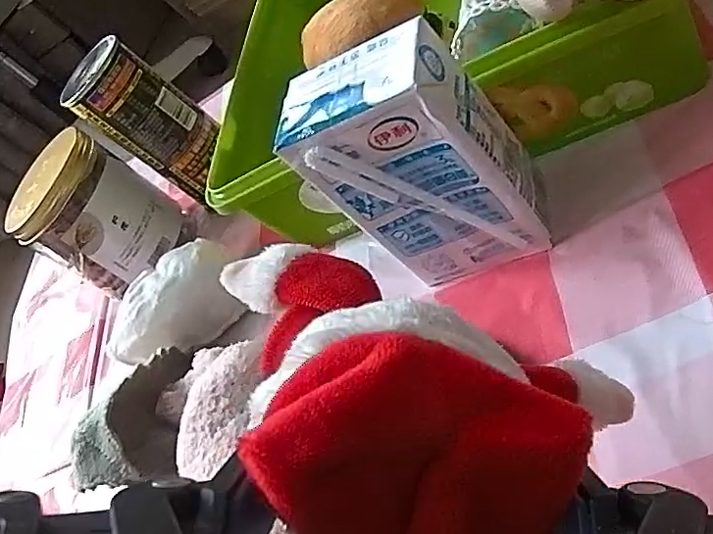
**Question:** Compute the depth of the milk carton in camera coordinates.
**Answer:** About 9.7 inches from the camera.

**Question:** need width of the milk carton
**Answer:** roughly 2.7 inches

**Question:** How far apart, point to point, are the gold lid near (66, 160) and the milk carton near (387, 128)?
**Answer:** They're about 10.2 inches apart.

